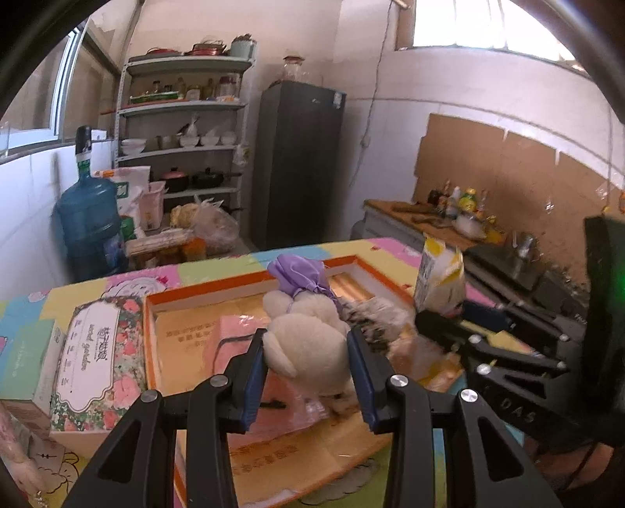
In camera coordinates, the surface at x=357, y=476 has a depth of 12.5 cm.
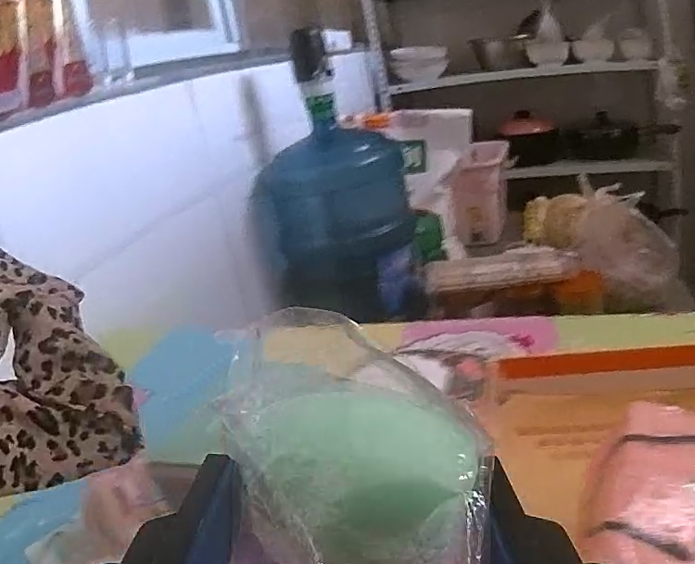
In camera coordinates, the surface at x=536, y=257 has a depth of 98.7 cm.
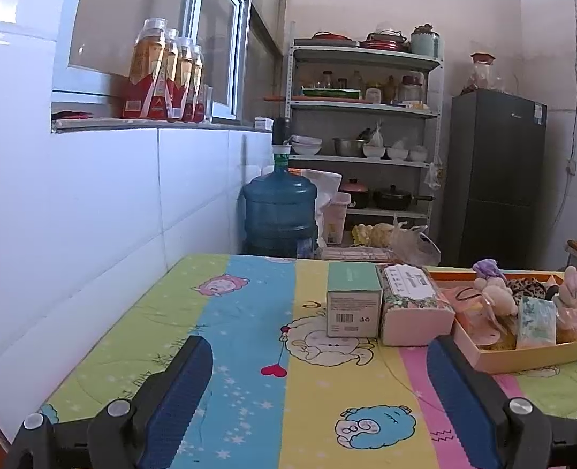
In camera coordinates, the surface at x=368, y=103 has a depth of 195.7 cm.
